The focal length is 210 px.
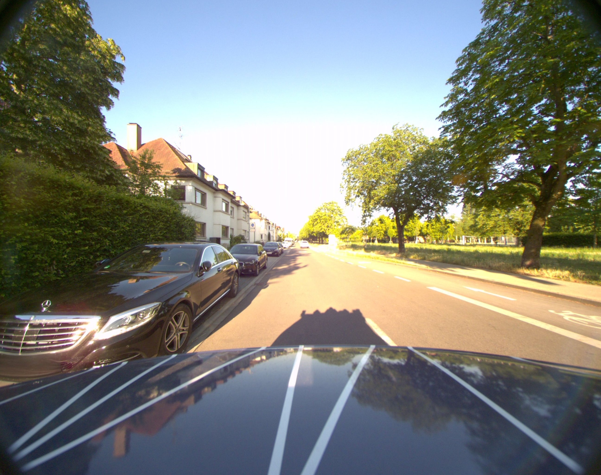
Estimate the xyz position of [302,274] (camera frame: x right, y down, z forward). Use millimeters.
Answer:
(51, 1680, 10134)

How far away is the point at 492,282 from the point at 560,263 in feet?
29.5

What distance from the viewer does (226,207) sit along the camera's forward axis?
25529 millimetres

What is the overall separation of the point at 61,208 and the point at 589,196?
17.6m

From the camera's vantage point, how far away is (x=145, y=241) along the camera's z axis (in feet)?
26.5

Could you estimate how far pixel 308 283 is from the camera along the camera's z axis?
8250 millimetres

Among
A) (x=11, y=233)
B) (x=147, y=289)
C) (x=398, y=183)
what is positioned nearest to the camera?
(x=147, y=289)

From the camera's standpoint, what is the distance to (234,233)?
30.6 meters

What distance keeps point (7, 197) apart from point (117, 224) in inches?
111

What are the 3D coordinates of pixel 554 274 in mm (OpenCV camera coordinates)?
(9020, 1226, 7533)

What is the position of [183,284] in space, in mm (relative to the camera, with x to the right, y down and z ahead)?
(-1906, 724, 3396)

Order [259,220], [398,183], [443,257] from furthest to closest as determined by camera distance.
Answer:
[259,220] → [398,183] → [443,257]

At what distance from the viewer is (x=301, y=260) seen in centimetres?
1727

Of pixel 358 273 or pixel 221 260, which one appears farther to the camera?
pixel 358 273

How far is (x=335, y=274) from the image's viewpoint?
1007 cm

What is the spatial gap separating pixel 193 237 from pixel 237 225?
2034 centimetres

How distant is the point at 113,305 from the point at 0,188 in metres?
4.00

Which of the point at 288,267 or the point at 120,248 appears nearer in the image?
the point at 120,248

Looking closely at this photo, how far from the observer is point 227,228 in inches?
1021

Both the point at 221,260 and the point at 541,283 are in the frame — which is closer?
the point at 221,260

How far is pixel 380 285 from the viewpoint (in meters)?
7.50

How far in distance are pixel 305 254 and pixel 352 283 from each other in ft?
53.2

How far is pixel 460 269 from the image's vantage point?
9908 millimetres
